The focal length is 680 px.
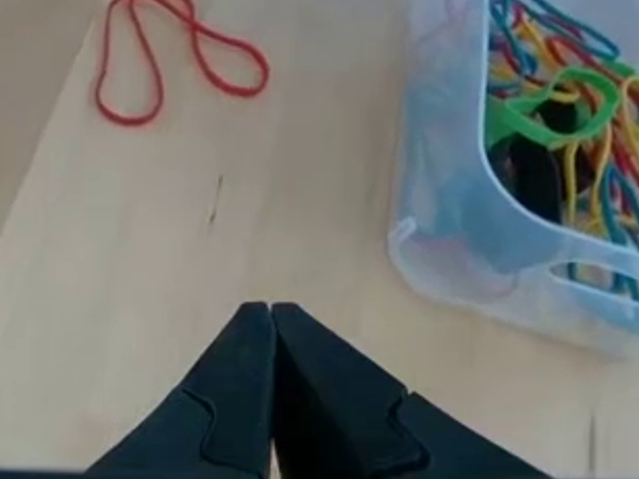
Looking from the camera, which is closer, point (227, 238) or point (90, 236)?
point (90, 236)

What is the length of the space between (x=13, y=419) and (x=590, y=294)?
20.2 cm

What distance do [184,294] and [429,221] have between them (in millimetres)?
111

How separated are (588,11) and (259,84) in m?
0.208

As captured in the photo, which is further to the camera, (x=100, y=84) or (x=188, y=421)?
(x=100, y=84)

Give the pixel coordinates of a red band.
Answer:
[196,30]

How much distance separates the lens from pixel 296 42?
0.319m

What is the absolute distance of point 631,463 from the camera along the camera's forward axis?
0.285m

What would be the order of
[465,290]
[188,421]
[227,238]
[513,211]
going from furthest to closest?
[465,290], [227,238], [513,211], [188,421]

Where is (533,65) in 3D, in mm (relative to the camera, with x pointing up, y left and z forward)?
(84, -100, 345)

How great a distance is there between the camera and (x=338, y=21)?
334 millimetres

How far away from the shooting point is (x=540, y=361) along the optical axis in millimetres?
290

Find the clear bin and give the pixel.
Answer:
(600, 111)

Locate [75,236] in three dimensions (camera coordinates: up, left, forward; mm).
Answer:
(1, 91, 240)

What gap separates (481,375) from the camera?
27.8 centimetres

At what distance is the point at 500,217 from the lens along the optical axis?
0.735ft

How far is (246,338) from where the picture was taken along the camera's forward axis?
9.1 centimetres

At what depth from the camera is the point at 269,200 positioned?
0.908ft
